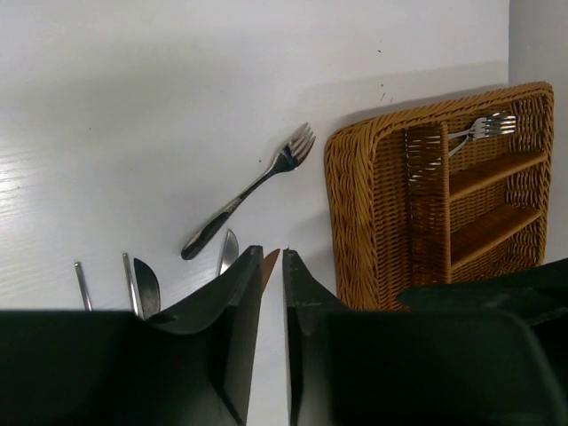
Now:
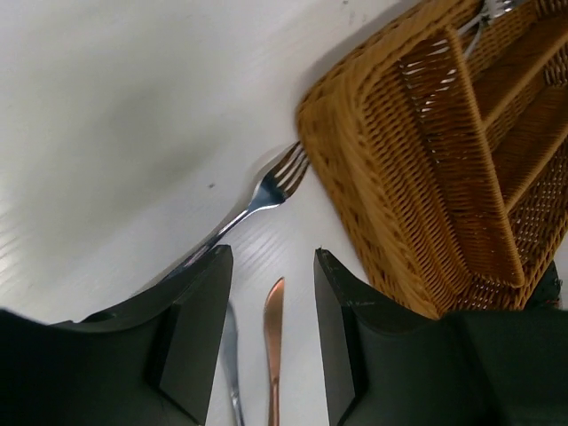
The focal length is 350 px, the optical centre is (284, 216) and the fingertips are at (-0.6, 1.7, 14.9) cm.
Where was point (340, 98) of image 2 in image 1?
[364, 134]
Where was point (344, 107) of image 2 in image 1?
[365, 140]
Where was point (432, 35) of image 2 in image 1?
[431, 123]
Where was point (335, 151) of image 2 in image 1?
[349, 169]
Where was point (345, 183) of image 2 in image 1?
[347, 195]
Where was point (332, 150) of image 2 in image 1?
[346, 168]
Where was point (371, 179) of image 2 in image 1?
[367, 193]
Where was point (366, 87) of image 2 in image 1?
[382, 134]
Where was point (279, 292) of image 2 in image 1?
[272, 258]
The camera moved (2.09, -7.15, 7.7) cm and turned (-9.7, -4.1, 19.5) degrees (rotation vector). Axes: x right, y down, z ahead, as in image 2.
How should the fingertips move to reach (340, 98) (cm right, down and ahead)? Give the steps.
In image 1: (364, 134)
Lens distortion: small
Without the rotation = (364, 134) rotated by (9.7, 4.1, -19.5) degrees = (351, 38)
Shift in y = 38 - 98 = -60 px
Pixels from centre = 38 - 216 = -178 px
Depth = (focal length * move down - pixels from centre * move ahead) / shift = (350 * (-7.15) - (-178) * 7.7) / (-60) = (-2502.5 - (-1370.6)) / (-60) = -1131.9 / (-60) = 18.9 cm
Right of the camera = (x - centre x) * depth / focal length = (340 - 284) * 18.9 / 350 = 3.0 cm
Down from the camera = (y - centre y) * depth / focal length = (98 - 216) * 18.9 / 350 = -6.4 cm
Offset = (right, down, depth) - fingertips = (3.0, -6.4, 18.9) - (-0.6, 1.7, 14.9) = (3.6, -8.1, 4.0) cm
Between the fingers? no
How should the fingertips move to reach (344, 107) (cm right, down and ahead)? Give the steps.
In image 1: (365, 140)
Lens distortion: small
Without the rotation = (365, 140) rotated by (9.7, 4.1, -19.5) degrees = (354, 45)
Shift in y = 45 - 107 = -62 px
Pixels from centre = 45 - 216 = -171 px
Depth = (focal length * move down - pixels from centre * move ahead) / shift = (350 * (-7.15) - (-171) * 7.7) / (-62) = (-2502.5 - (-1316.7)) / (-62) = -1185.8 / (-62) = 19.1 cm
Right of the camera = (x - centre x) * depth / focal length = (344 - 284) * 19.1 / 350 = 3.3 cm
Down from the camera = (y - centre y) * depth / focal length = (107 - 216) * 19.1 / 350 = -5.9 cm
Offset = (right, down, depth) - fingertips = (3.3, -5.9, 19.1) - (-0.6, 1.7, 14.9) = (3.9, -7.6, 4.2) cm
Between the fingers? no
